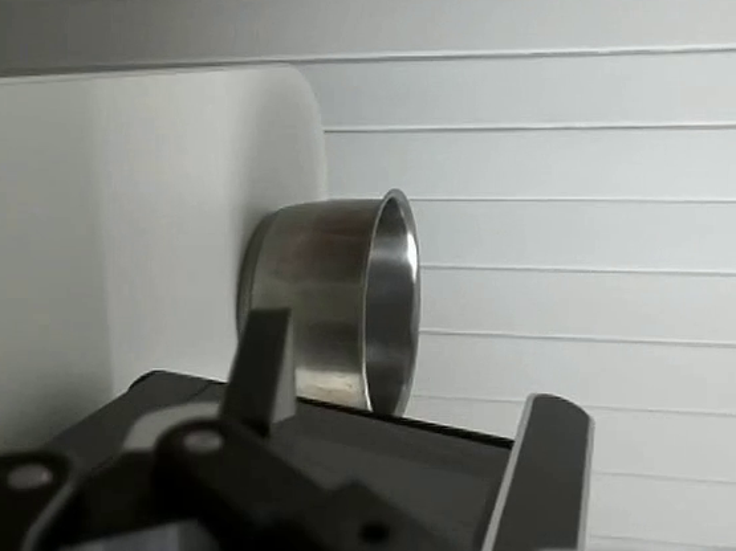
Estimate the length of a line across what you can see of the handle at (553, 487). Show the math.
Physical size ≈ 2.5 cm
Opposite edges: (504, 473), (588, 498)
Size in the image = √((588 − 504)² + (498 − 473)²) = 88 px
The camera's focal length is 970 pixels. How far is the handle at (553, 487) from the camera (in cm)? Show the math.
Depth = focal length × physical size / size in the image = 970 × 2.5 / 88 = 27.6 cm
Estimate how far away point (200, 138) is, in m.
0.518
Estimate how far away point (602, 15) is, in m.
1.053
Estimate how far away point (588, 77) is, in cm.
107.2
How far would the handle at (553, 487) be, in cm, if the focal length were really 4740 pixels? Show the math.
Depth = focal length × physical size / size in the image = 4740 × 2.5 / 88 = 134.7 cm
